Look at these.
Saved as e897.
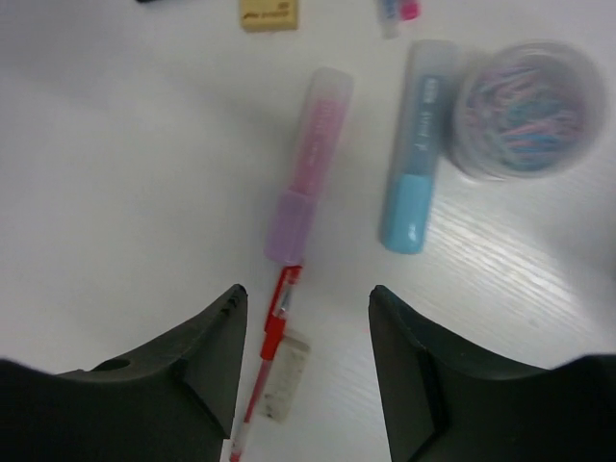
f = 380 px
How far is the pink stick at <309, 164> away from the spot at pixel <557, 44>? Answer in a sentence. I get 12.9 cm.
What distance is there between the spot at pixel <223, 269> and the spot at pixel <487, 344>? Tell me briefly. Just about 17.1 cm.
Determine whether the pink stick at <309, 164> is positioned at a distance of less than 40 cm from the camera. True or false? true
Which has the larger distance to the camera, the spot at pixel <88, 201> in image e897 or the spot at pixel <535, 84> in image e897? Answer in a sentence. The spot at pixel <88, 201> in image e897 is the farther one.
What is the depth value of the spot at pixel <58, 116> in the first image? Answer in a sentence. It's 25.7 cm away.
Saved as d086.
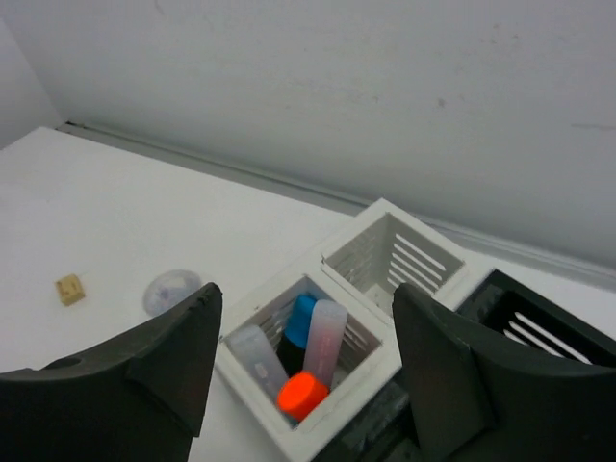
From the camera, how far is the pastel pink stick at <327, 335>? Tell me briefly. 25.2 cm or so.
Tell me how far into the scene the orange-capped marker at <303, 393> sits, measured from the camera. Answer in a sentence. It's about 21.9 cm away.
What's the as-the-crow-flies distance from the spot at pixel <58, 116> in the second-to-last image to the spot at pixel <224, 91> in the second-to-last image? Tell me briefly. Straight line: 12.1 cm.
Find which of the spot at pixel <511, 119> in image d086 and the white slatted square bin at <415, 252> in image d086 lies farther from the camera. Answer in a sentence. It's the spot at pixel <511, 119> in image d086.
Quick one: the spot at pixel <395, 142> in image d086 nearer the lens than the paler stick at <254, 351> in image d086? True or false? false
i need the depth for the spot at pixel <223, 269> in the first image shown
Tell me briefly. Depth: 25.0 cm.
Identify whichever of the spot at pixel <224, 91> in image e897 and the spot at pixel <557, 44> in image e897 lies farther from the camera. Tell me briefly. The spot at pixel <224, 91> in image e897.
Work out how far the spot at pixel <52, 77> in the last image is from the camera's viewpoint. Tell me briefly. Roughly 71.7 cm.
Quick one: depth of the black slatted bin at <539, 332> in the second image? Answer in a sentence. I'd say 26.0 cm.
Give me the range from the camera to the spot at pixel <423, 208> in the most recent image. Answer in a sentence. The camera is 52.6 cm from the spot at pixel <423, 208> in the most recent image.
